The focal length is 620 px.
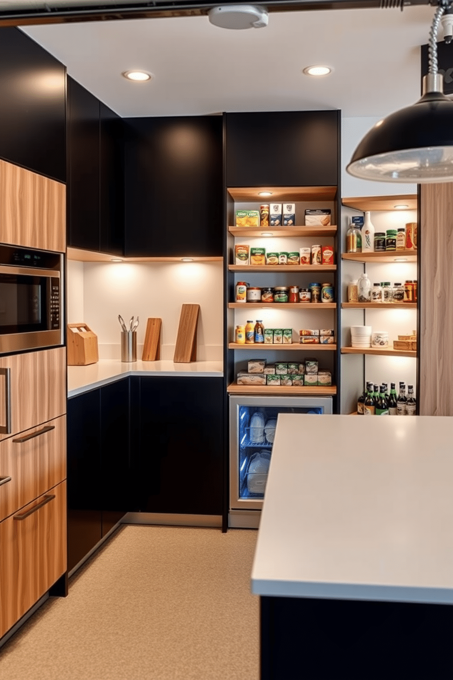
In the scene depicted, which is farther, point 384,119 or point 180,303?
point 180,303

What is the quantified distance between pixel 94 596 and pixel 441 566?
2275mm

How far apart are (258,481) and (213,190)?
182 cm

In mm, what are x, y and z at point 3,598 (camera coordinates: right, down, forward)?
(-821, 950, 2295)

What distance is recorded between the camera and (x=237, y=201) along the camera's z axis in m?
4.07

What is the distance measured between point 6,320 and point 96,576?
1.47 metres

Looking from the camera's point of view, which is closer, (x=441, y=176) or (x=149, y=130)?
(x=441, y=176)

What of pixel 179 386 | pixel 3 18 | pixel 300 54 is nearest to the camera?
pixel 3 18

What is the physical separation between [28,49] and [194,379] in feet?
6.40

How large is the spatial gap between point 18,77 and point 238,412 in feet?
7.03

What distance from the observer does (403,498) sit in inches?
54.0

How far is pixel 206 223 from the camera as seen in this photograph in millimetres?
3867

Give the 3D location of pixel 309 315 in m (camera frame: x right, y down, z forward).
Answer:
(0.55, -0.16, 4.09)

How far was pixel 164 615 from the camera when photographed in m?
2.70

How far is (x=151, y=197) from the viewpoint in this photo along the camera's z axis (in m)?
3.93

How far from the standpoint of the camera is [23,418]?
8.08ft

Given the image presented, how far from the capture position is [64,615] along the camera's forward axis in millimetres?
2695

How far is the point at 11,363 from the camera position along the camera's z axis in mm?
2357

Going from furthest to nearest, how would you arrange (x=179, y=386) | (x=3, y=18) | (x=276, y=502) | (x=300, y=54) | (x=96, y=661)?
(x=179, y=386), (x=300, y=54), (x=96, y=661), (x=3, y=18), (x=276, y=502)

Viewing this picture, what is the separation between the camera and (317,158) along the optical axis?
368 centimetres

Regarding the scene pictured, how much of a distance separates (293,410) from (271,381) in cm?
22

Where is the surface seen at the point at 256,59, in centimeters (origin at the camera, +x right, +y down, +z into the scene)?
(14, -129, 288)

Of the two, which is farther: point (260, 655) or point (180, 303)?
point (180, 303)
